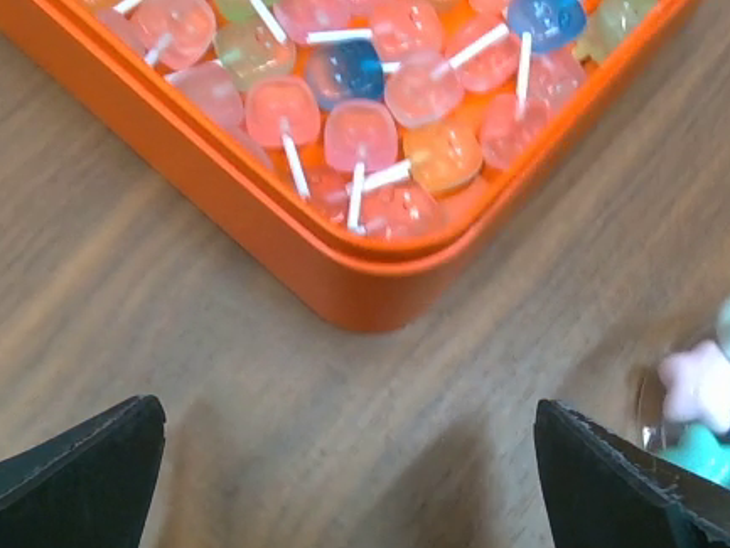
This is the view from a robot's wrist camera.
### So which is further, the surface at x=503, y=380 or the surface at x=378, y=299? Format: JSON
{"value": "surface at x=503, y=380"}

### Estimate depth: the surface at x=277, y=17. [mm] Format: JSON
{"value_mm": 202}

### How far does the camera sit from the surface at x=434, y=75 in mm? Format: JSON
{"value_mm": 198}

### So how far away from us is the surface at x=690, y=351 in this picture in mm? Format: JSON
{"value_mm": 172}

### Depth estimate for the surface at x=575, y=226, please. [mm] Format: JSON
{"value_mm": 193}

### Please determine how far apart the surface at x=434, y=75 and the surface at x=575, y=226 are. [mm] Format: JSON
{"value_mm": 62}

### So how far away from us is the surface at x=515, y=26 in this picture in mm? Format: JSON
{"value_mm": 203}

